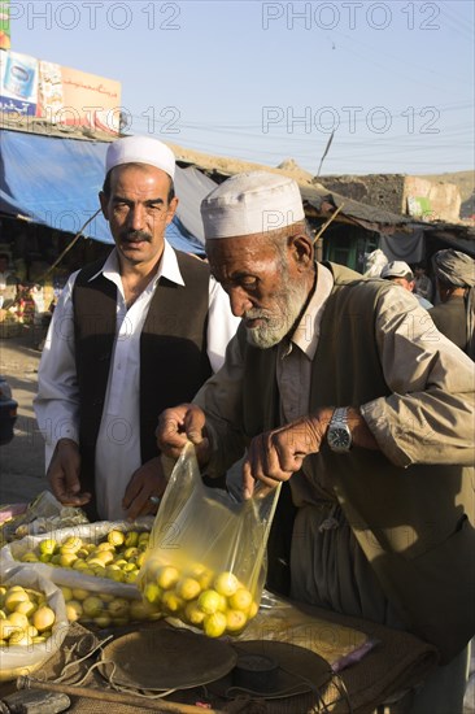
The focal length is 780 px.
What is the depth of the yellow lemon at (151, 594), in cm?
185.4
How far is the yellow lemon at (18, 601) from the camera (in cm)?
195.4
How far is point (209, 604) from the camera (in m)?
1.759
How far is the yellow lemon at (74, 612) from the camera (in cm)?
201.6
